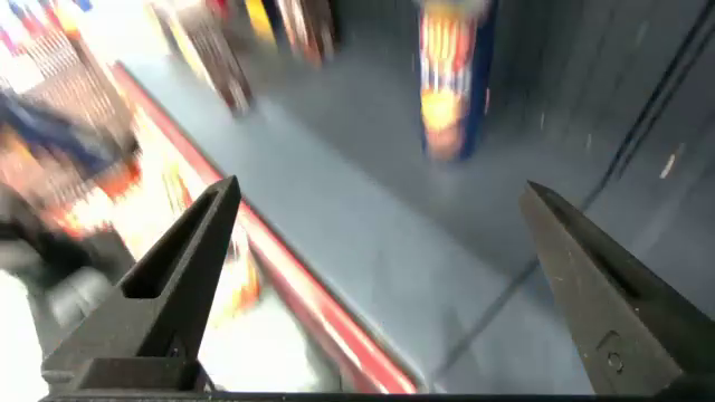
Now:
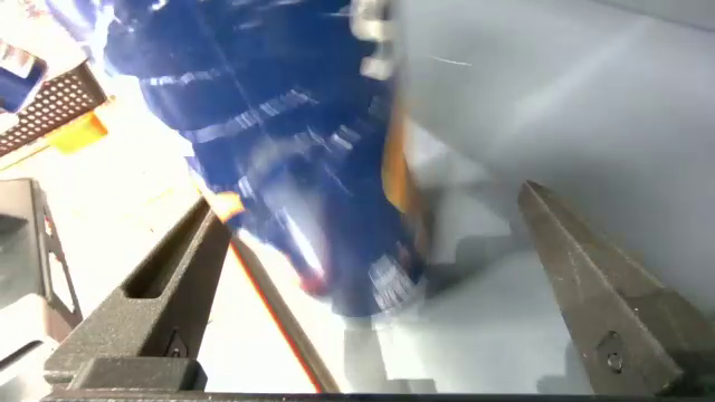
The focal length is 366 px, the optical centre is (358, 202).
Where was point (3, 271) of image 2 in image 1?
hidden
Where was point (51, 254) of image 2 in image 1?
hidden
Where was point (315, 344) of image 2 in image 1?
[355, 313]
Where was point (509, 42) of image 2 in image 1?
hidden
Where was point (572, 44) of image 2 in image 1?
hidden
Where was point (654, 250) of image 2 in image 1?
[501, 255]
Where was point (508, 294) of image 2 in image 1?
[440, 281]
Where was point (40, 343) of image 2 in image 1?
hidden
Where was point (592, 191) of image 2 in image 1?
[477, 228]
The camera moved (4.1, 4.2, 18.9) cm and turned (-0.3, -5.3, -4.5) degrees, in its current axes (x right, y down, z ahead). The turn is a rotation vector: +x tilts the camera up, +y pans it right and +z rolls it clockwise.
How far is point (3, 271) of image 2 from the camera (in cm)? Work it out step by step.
In image 1: hidden, so can't triangulate
Depth by eye ≈ 35.0 cm
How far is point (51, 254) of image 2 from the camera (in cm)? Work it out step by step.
In image 1: hidden, so can't triangulate
Depth by eye ≈ 38.1 cm
